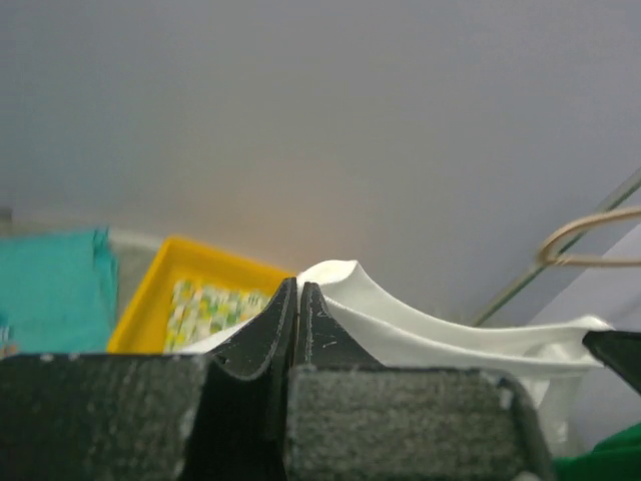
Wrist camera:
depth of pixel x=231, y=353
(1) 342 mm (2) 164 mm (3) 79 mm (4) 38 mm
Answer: (3)
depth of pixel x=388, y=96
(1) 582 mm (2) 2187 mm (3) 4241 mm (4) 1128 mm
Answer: (1)
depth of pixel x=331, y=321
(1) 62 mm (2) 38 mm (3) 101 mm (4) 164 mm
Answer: (3)
